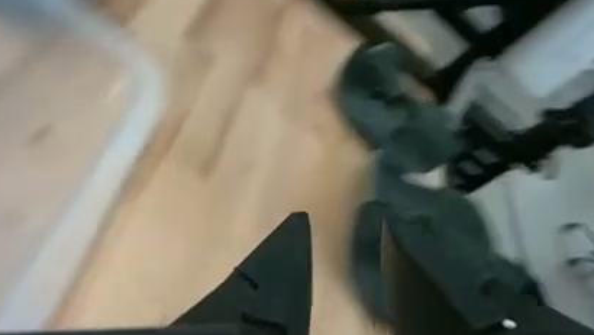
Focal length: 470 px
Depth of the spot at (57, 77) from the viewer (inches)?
14.0
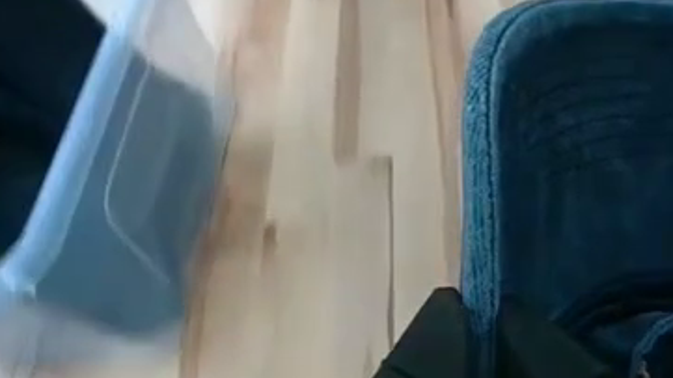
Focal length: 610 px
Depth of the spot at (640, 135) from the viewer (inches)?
6.4
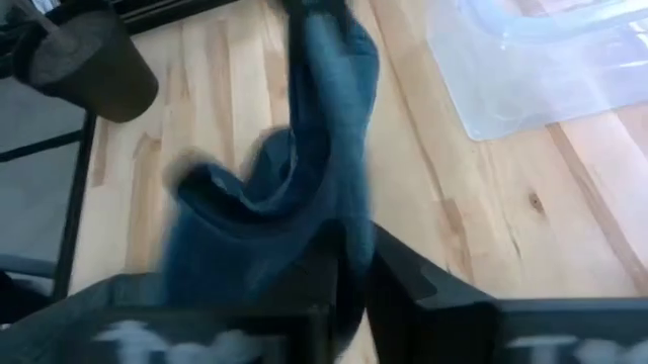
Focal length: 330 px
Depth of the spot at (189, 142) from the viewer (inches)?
14.7
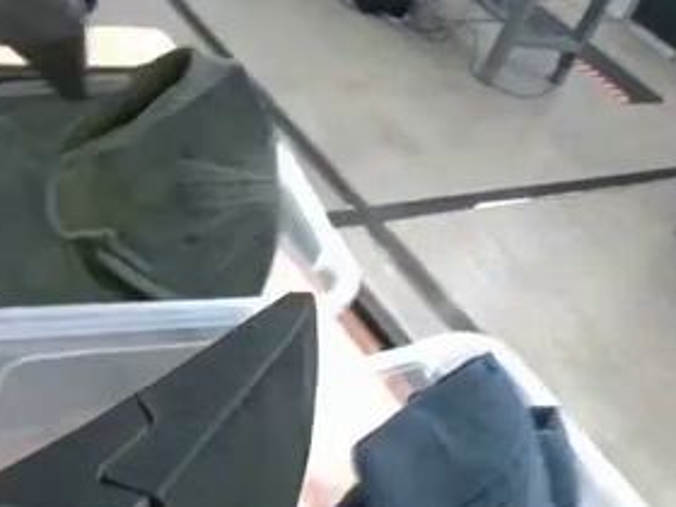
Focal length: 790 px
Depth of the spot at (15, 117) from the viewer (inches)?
18.9
